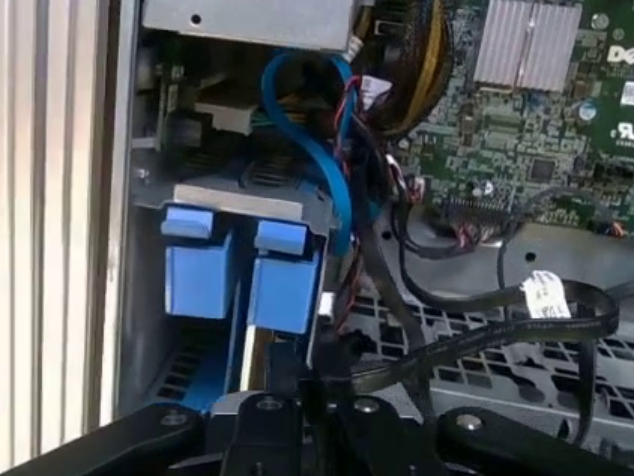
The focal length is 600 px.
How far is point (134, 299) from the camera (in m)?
0.233
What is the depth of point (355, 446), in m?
0.100
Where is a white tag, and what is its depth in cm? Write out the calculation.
Pixel: (544, 290)
Edge pixels: (526, 301), (564, 291)
Size in pixels = sqrt((564 - 526)^2 + (301 - 291)^2) = 39 px
Real size ≈ 1.4 cm
Depth = focal length * real size / size in pixels = 600 * 1.4 / 39 = 21.5 cm
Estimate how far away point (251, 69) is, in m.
0.271
